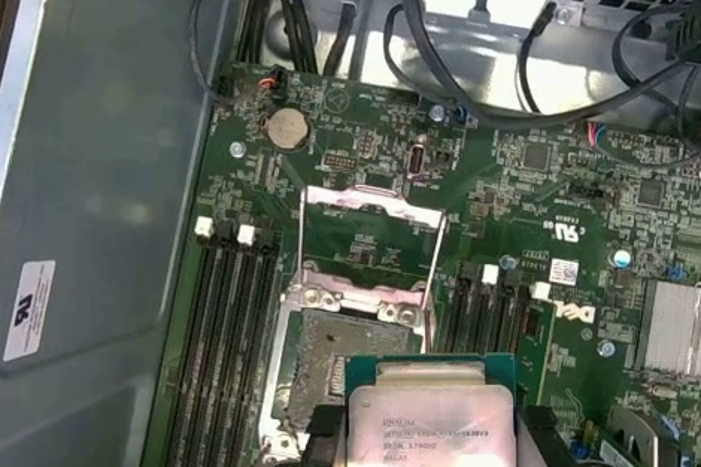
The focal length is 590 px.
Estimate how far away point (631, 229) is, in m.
0.29
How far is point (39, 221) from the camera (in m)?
0.17
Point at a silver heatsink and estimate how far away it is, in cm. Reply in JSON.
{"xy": [694, 326], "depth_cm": 27.5}
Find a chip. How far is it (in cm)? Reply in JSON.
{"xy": [651, 188], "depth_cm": 28.9}
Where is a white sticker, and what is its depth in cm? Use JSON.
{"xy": [35, 285], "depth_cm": 18.1}
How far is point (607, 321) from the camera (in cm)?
28.5
